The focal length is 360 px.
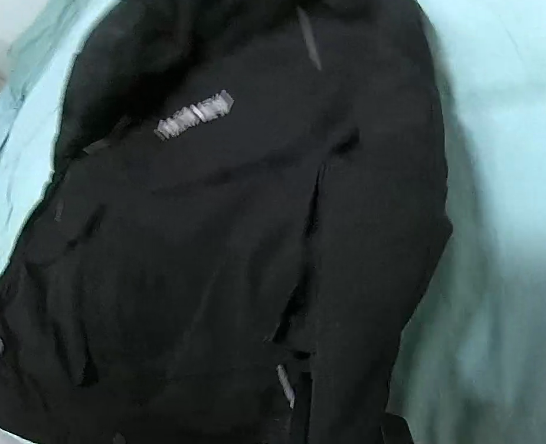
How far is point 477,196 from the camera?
14.3cm

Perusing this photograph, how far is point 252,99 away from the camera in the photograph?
0.23 meters

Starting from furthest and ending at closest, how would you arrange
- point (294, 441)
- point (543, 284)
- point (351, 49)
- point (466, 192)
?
1. point (351, 49)
2. point (466, 192)
3. point (543, 284)
4. point (294, 441)

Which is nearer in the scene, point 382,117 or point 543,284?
point 543,284

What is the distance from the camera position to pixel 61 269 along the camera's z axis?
1.061 ft

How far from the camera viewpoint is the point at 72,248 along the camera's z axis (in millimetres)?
324

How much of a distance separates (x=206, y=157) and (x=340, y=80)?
9.7cm

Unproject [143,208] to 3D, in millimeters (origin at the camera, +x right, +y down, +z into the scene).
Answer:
(-97, -13, 263)

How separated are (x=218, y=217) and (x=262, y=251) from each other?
0.04 meters

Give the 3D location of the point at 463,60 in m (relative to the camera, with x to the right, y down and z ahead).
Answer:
(0.094, -0.091, 0.162)

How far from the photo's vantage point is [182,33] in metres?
0.29

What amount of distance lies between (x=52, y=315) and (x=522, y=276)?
38.0 cm

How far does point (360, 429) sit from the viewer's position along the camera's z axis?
0.255ft

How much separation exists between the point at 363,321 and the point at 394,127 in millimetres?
94

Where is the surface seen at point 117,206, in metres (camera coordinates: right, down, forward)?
(-0.133, -0.018, 0.294)

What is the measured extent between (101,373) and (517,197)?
29.5 centimetres

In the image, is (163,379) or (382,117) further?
(163,379)

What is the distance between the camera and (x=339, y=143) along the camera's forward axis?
0.600 ft

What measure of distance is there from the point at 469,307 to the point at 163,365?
18.0 cm

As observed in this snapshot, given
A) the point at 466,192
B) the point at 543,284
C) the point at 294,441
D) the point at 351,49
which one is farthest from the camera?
the point at 351,49

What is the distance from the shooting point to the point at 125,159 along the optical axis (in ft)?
1.05

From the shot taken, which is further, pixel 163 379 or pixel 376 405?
pixel 163 379

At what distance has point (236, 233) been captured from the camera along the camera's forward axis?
0.20m
